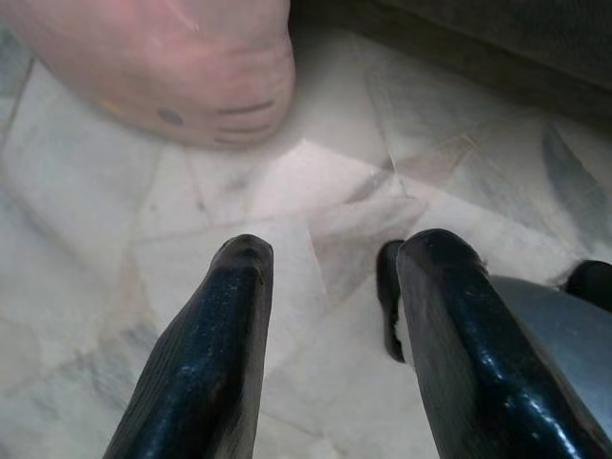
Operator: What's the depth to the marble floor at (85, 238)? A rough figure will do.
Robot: 25 inches.
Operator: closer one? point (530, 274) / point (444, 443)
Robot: Point (444, 443).
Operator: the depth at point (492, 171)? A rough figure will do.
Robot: 23 inches.
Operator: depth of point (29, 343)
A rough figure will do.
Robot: 26 inches.
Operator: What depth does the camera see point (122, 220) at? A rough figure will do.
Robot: 25 inches.
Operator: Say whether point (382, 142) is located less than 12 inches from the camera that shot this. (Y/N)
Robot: N.
